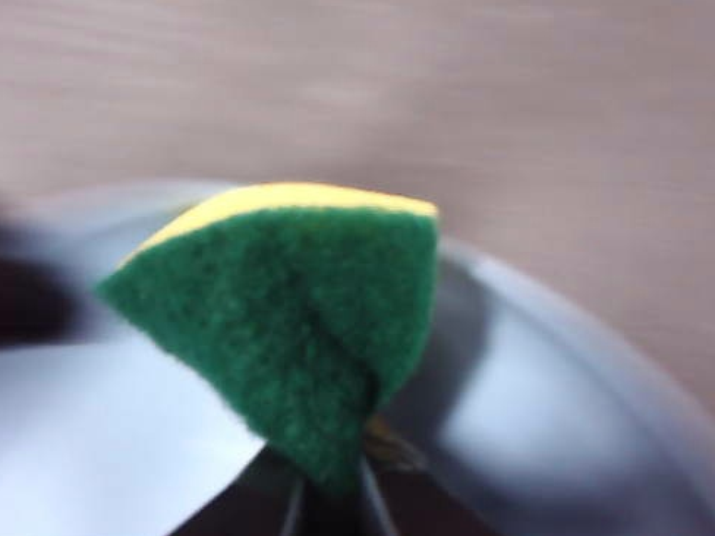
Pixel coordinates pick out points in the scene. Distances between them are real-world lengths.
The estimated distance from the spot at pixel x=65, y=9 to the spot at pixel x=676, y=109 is 16.3 in.
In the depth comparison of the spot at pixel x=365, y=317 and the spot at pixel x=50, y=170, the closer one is the spot at pixel x=365, y=317.
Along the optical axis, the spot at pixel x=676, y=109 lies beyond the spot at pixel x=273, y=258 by 11.2 in.
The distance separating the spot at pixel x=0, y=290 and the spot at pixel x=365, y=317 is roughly 3.4 in.
